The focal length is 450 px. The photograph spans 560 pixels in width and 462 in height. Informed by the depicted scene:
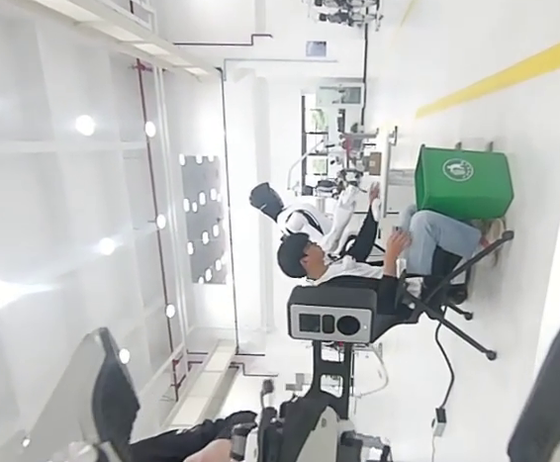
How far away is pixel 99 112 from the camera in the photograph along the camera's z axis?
6655mm

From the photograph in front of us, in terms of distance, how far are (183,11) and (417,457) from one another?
7430 mm

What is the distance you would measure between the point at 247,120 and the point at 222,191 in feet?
4.17

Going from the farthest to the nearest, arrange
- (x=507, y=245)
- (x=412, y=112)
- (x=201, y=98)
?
(x=201, y=98) → (x=412, y=112) → (x=507, y=245)

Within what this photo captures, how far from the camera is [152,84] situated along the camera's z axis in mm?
8041

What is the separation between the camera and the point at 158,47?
747.2 centimetres

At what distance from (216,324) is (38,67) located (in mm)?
4455

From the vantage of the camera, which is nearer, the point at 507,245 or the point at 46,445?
the point at 46,445

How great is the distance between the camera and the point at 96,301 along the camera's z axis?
6.15 m

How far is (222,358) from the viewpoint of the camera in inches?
304.82

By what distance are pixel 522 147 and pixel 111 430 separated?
7.974 ft

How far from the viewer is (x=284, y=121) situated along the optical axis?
7.81 metres

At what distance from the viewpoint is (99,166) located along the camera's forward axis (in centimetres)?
653.6

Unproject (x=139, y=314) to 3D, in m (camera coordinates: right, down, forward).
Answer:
(-2.111, 1.343, 6.899)

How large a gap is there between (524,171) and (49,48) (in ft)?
18.75

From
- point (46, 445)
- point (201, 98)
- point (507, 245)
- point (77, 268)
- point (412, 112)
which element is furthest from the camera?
point (201, 98)

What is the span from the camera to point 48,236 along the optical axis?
5579 mm

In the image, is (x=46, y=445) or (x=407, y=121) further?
(x=407, y=121)

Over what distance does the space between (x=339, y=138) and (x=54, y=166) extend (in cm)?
400.4

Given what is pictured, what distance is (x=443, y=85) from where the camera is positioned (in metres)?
3.80

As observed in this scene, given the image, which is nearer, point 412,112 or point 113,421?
point 113,421

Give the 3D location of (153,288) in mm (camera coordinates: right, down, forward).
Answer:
(-2056, 1042, 7588)

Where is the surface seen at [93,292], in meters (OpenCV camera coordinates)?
(-2.454, 0.892, 6.149)
